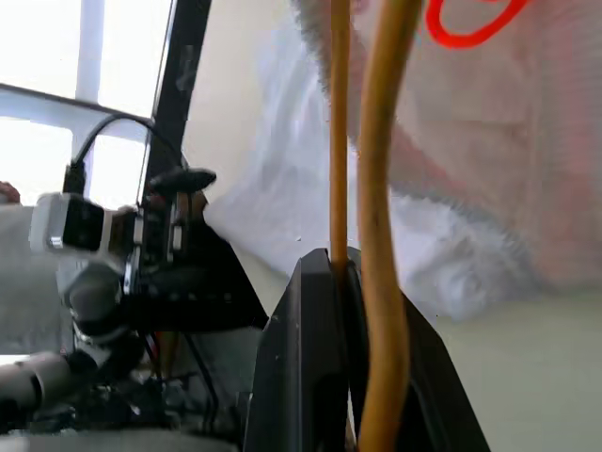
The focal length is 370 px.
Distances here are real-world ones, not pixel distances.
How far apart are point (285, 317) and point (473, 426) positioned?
34 mm

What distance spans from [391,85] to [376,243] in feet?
0.080

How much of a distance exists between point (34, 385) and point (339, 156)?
17.44 inches

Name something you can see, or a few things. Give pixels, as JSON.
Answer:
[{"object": "wire hanger", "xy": [379, 217]}]

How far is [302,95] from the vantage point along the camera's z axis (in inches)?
12.98

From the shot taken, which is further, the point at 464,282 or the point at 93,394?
the point at 93,394

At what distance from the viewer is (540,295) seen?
149 millimetres

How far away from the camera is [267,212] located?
1.172 feet

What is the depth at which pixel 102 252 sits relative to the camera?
304mm

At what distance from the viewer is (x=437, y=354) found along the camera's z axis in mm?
63

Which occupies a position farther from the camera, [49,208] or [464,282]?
[49,208]

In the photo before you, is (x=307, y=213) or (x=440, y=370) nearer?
(x=440, y=370)

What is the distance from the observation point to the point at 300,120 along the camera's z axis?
12.90 inches

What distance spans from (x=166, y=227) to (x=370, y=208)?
11.53 inches

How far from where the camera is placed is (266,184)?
364 millimetres

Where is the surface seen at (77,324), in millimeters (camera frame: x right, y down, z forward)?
(-244, 110, 406)

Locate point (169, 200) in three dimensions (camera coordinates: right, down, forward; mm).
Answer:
(-111, -22, 322)

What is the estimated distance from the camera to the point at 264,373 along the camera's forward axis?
0.061 metres
